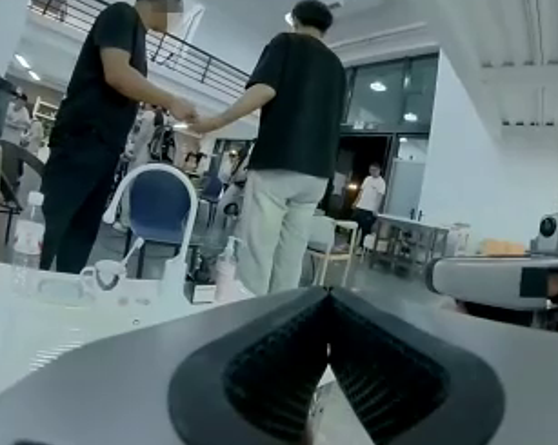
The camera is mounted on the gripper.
- range to the surface at (520, 306): 0.4 feet
- the surface at (426, 168) / the surface at (538, 95) distance: 7.4 feet
- est. distance the surface at (520, 306) to the surface at (413, 95): 19.3 feet
- farther one between the surface at (324, 151) and the surface at (173, 276): the surface at (324, 151)
- farther object (the surface at (538, 95) | the surface at (413, 95)): the surface at (413, 95)
